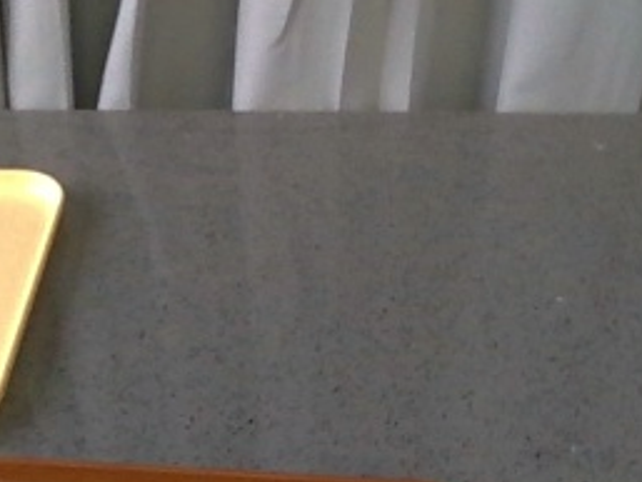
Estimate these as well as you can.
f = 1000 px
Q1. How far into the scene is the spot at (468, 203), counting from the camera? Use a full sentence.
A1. The camera sees the spot at (468, 203) at a depth of 618 millimeters.

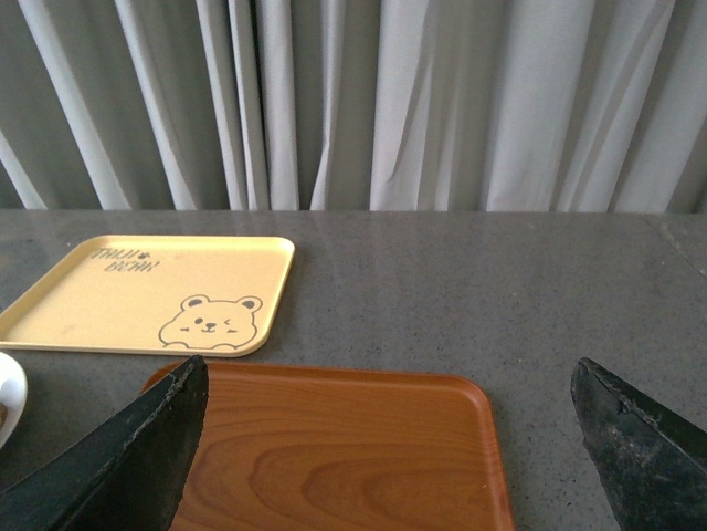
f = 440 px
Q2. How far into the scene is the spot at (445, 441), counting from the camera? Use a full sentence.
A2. The camera sees the spot at (445, 441) at a depth of 352 millimeters.

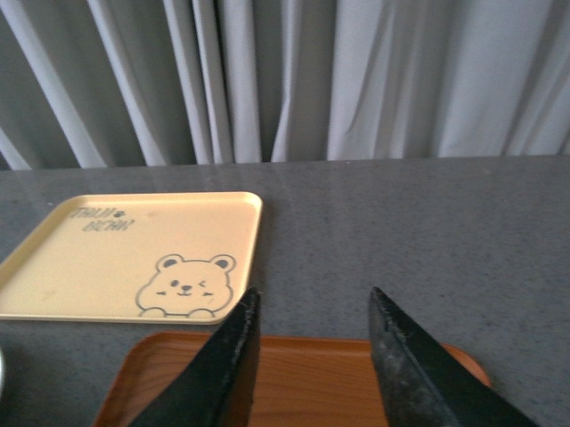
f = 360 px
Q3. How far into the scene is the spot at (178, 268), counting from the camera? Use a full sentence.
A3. The camera sees the spot at (178, 268) at a depth of 420 millimeters.

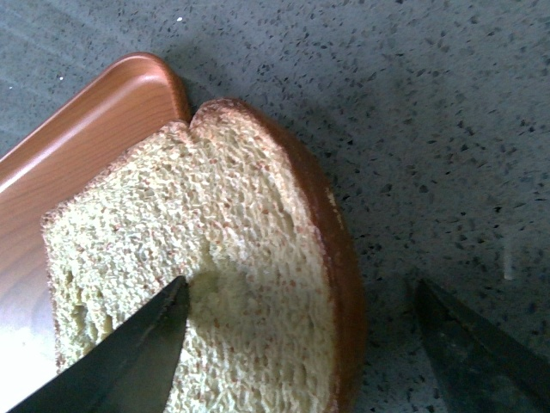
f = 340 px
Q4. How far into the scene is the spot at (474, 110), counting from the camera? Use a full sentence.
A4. The camera sees the spot at (474, 110) at a depth of 105 millimeters.

